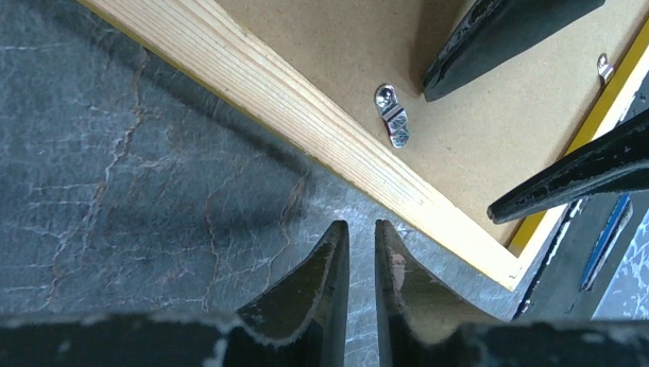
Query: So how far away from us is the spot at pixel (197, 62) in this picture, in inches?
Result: 3.8 in
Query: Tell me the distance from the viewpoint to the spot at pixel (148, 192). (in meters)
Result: 0.123 m
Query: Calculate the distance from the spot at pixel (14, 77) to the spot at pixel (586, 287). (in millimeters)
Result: 345 mm
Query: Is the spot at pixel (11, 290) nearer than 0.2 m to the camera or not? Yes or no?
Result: yes
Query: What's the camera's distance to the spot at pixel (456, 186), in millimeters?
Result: 177 mm
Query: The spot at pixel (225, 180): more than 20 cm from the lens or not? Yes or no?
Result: no
